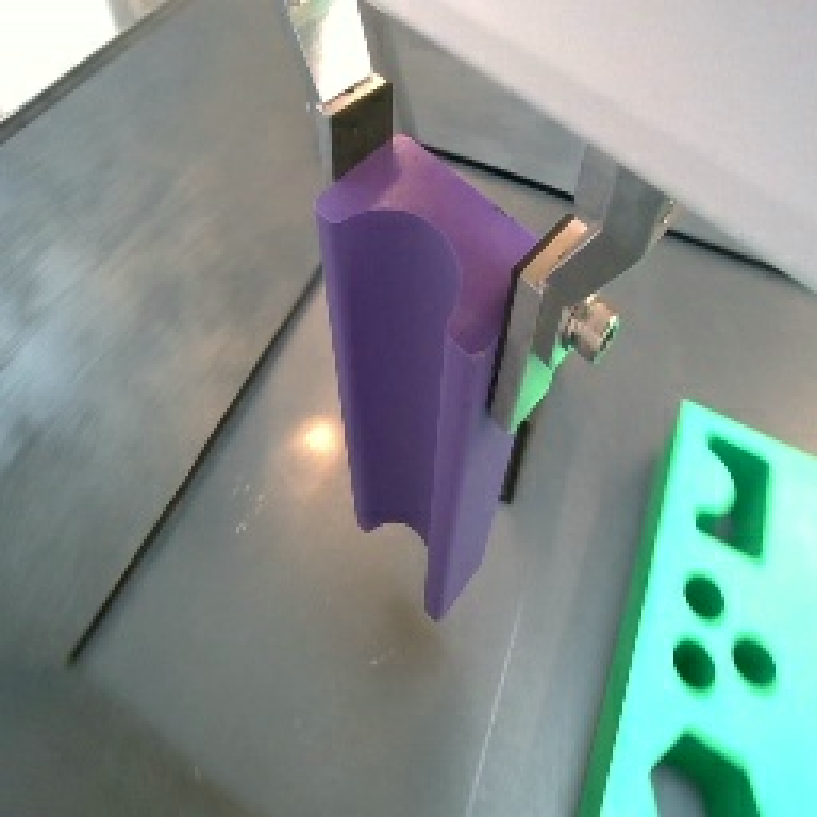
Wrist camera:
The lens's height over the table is 12.7 inches.
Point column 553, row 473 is 0.0 inches above the table.
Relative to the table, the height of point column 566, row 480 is 0.0 inches.
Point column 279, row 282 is 0.9 inches above the table.
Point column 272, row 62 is 3.9 inches above the table.
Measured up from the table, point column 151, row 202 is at 3.8 inches.
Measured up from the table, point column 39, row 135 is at 5.6 inches.
